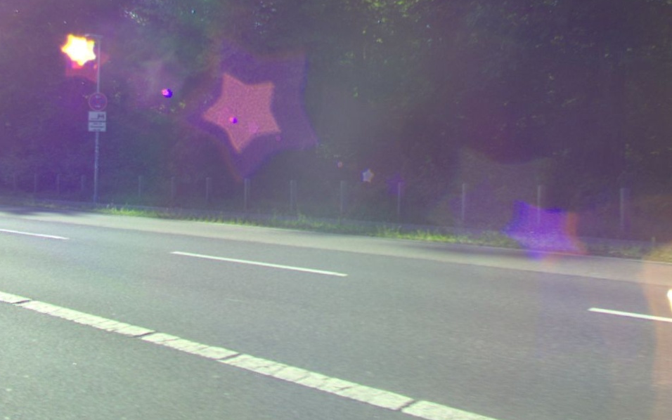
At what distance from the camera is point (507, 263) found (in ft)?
30.7

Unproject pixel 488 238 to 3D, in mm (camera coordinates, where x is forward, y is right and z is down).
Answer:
(13229, 2808, 496)

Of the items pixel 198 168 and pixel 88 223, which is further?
pixel 198 168

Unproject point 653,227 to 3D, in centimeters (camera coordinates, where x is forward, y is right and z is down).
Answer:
(1409, 616, 30)

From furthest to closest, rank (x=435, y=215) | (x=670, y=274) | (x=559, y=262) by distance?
(x=435, y=215), (x=559, y=262), (x=670, y=274)

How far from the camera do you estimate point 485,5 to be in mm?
17378

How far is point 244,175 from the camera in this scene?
928 inches

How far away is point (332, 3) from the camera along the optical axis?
1956 cm

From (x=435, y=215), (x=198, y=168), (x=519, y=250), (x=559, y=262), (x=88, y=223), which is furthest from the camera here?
(x=198, y=168)

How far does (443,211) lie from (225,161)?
1005 cm

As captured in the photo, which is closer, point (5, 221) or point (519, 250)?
point (519, 250)

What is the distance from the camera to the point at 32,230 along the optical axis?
14.1m

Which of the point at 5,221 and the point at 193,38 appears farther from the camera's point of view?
the point at 193,38

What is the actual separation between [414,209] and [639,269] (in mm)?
8996

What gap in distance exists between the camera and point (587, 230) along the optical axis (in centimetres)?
1417

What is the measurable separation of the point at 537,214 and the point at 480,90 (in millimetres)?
3111

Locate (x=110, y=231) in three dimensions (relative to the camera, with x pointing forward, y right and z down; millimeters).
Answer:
(14018, -4563, 415)

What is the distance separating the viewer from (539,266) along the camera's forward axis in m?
9.18

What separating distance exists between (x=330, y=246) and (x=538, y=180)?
8531mm

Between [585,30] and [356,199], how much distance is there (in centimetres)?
727

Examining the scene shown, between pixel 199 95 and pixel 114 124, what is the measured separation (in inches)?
158

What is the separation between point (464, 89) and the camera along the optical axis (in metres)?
17.0

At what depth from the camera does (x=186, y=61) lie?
68.7 feet
